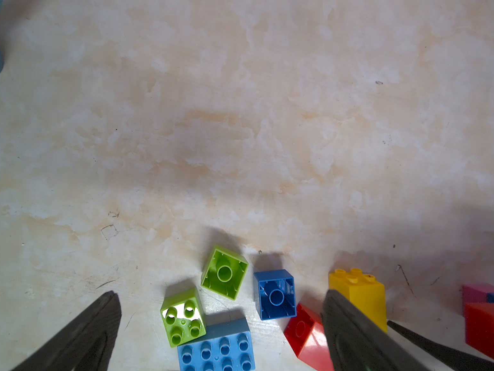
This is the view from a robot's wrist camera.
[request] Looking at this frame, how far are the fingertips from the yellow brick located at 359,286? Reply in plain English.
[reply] From the end effector fingertips to the yellow brick located at 359,286 it is 15.0 centimetres.
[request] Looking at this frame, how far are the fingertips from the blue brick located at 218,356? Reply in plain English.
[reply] From the end effector fingertips to the blue brick located at 218,356 it is 12.3 centimetres.
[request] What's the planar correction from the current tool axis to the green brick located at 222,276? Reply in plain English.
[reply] The in-plane displacement from the gripper axis to the green brick located at 222,276 amounts to 0.4 centimetres right and 6.1 centimetres down.
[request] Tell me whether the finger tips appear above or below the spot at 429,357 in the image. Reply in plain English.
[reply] In the image, the finger tips are above the spot at 429,357.
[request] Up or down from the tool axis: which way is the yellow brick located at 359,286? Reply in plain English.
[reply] In the gripper's own frame, pointing straight at the yellow brick located at 359,286 requires the gripper to move down.
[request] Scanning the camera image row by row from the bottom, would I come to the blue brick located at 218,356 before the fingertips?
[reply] Yes.
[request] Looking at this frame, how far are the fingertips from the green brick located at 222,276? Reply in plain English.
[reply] From the end effector fingertips to the green brick located at 222,276 it is 9.2 centimetres.
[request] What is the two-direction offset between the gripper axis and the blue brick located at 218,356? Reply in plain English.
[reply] To center the blue brick located at 218,356 on the tool axis, the gripper moves 0.1 centimetres right and 11.6 centimetres down.
